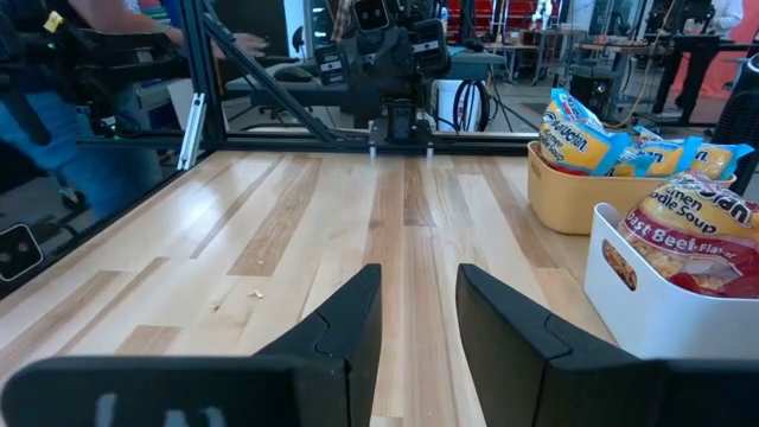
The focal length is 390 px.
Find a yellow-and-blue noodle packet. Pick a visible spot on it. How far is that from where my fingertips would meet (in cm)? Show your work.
Where the fingertips would meet: at (420, 281), depth ≈ 10.9 cm
Yellow-and-blue noodle packet: at (581, 148), depth ≈ 41.3 cm
Ahead = object depth − fingertip depth = 41.3 − 10.9 = 30.4 cm
Right of the fingertips ≈ 20.3 cm
Down from the fingertips ≈ -9.1 cm
Straight-line distance = √(ahead² + right² + down²) = √(30.4² + 20.3² + (-9.1)²) = 37.7 cm
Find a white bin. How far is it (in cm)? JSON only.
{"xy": [668, 322], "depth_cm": 25.3}
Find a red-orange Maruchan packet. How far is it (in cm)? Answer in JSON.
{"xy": [691, 225], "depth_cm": 27.4}
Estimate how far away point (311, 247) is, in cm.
43.7
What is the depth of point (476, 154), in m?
0.747
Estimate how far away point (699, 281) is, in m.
0.252
